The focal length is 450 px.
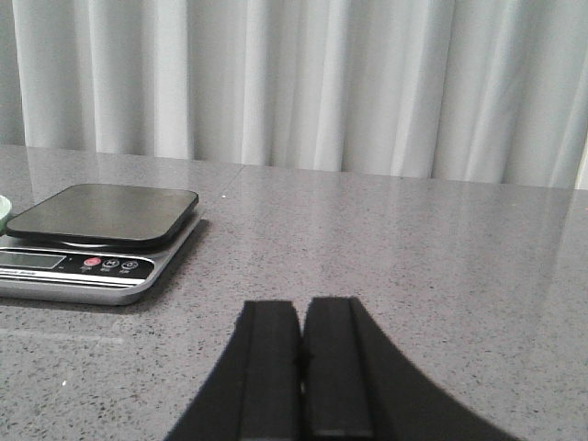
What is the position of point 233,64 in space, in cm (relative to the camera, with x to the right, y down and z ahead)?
(-9.7, -24.6, 77.1)

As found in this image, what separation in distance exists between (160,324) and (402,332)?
17.0 cm

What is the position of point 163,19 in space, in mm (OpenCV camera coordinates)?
(-207, -310, 744)

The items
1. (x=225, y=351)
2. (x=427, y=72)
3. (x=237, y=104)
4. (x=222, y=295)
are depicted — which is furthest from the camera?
(x=237, y=104)

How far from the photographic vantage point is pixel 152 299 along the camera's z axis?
0.34m

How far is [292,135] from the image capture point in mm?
794

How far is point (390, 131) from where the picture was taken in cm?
77.6

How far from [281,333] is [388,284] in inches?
12.42

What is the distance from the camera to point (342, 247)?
0.46 meters

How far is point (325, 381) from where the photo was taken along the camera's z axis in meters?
0.08

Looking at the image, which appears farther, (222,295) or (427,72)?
(427,72)

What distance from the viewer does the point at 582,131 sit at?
2.461 ft

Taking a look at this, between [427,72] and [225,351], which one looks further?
[427,72]

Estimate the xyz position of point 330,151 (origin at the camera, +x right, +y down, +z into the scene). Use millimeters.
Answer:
(68, -102, 786)

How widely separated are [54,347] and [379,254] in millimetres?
294

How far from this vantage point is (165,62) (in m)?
0.76

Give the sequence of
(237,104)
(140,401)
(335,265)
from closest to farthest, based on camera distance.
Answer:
(140,401)
(335,265)
(237,104)

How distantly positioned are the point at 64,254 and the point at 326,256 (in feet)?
0.75

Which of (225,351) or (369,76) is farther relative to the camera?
(369,76)

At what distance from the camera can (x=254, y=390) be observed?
7.6cm

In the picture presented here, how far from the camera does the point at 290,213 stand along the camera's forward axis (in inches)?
21.98

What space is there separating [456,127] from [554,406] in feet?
1.90

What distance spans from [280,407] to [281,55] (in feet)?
2.44
